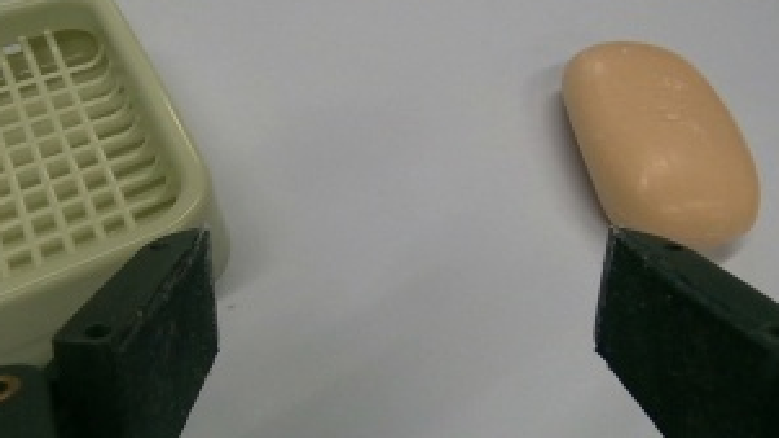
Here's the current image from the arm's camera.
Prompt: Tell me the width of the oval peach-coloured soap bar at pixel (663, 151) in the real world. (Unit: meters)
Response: 0.054 meters

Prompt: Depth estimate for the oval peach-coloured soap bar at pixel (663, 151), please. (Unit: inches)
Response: Roughly 7.2 inches.

